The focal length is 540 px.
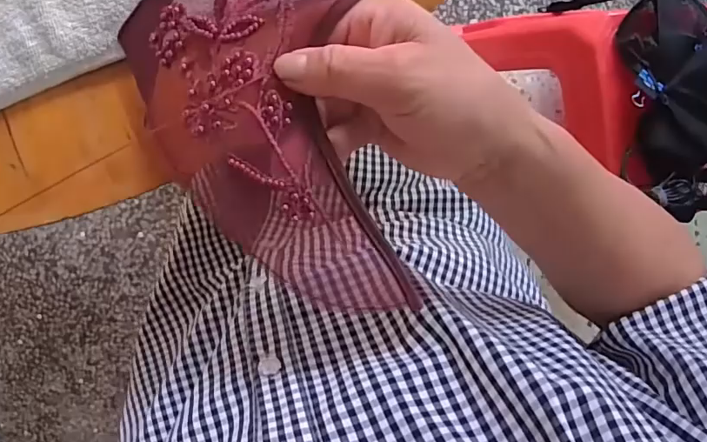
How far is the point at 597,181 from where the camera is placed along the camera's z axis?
242 mm

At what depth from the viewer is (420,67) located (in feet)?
0.650

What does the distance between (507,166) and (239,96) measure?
11.8 cm

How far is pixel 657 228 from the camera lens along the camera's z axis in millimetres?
264

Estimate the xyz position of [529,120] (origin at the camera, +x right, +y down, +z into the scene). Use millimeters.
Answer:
(76, -41, 218)

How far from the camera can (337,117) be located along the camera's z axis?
0.243 metres

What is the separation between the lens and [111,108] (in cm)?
26.1

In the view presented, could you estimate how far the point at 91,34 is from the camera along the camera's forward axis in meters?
0.244

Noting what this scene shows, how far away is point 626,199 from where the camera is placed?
253 millimetres

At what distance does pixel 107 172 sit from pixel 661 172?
1.857 feet

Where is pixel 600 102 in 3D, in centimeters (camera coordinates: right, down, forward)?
(30.1, -13.3, 58.9)

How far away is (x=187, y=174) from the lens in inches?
8.82

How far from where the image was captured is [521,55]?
28.38 inches

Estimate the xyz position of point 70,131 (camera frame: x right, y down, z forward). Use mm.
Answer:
(-154, -46, 260)

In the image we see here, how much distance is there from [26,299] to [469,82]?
3.485 ft
